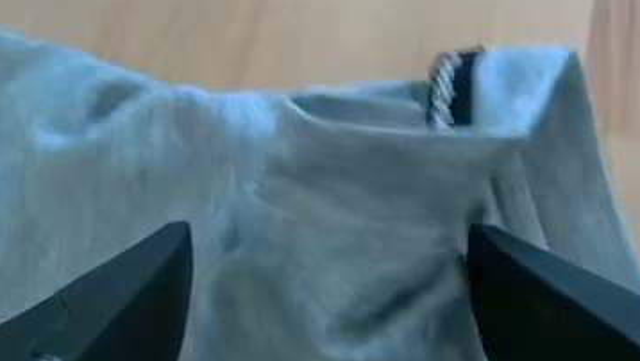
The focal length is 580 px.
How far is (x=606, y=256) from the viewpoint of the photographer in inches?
5.64

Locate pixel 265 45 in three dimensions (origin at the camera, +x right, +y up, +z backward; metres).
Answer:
(-0.016, 0.039, -0.165)

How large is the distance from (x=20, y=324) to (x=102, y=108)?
9.0 centimetres

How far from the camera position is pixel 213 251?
5.12 inches

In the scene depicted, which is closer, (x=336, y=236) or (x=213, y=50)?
(x=336, y=236)

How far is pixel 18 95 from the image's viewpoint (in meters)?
0.15

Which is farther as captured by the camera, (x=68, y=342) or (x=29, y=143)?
(x=29, y=143)

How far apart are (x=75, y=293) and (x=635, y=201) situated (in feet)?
0.47

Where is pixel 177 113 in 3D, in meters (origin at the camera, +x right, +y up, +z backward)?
(-0.035, 0.016, -0.138)

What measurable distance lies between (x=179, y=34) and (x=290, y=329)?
91mm

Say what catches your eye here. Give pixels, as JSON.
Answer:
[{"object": "hem", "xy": [519, 95]}]

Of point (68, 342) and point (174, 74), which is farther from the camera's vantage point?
point (174, 74)

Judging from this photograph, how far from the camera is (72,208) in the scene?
0.456ft

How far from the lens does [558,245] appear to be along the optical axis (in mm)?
141

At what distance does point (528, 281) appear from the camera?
0.09 meters

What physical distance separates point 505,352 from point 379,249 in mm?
31

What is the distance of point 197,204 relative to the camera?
135 mm

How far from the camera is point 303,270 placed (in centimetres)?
12.0
